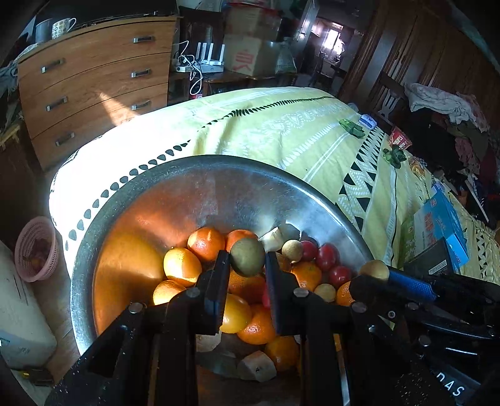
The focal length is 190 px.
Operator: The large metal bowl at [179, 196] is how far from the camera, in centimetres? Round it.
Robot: Looks like 17 cm.
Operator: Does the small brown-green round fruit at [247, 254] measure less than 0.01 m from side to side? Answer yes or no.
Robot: no
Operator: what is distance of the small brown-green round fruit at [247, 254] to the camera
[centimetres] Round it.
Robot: I'd estimate 11 cm.
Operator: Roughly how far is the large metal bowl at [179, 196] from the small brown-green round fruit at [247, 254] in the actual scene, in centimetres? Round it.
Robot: It's about 10 cm.
